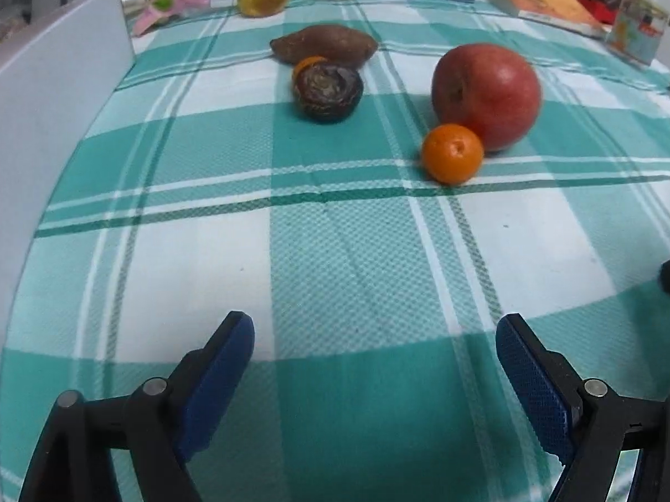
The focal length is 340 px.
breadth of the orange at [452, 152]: 3.4 cm.
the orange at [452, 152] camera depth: 17.0 cm.
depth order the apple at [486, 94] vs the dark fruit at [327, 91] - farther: The dark fruit.
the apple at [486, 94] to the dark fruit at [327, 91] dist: 9.6 cm.
